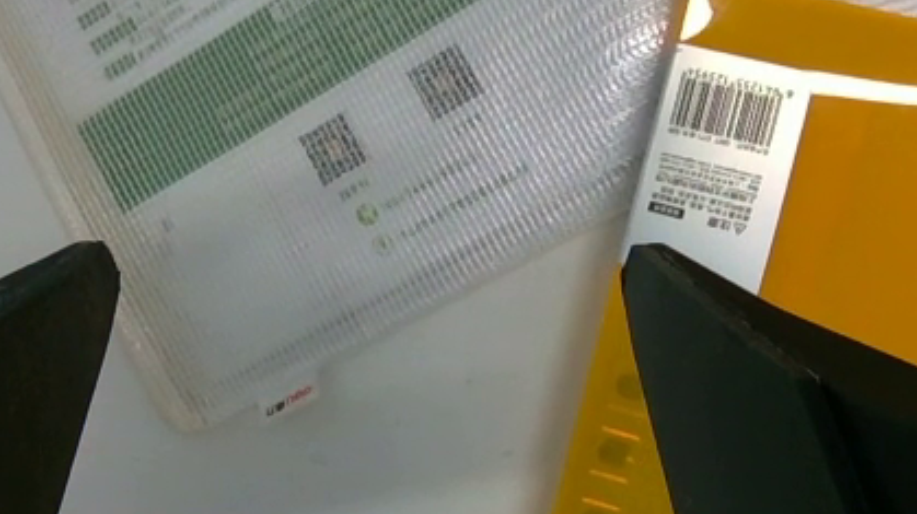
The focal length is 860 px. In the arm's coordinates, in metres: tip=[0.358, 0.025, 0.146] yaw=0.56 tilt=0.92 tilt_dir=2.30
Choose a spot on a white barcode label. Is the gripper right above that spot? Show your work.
White barcode label: at (727, 136)
Where the gripper would land: (479, 222)
Gap right in the image ≈ 0.077 m
Gap up in the image ≈ 0.026 m
Image right, in the arm's axes = (cos(yaw), sin(yaw)) = (cos(0.56), sin(0.56)) = (0.847, 0.531)
Image up, in the arm's axes = (-sin(yaw), cos(yaw)) = (-0.531, 0.847)
Move = gap right * image right + gap up * image up = 0.077 * (0.847, 0.531) + 0.026 * (-0.531, 0.847) = (0.051, 0.063) m
Target = tip + move = (0.358, 0.025) + (0.051, 0.063) = (0.409, 0.088) m
Distance to move = sqrt(0.051^2 + 0.063^2) = 0.081 m
Lined up (within 0.02 m)? 0.081 >= 0.02, so no
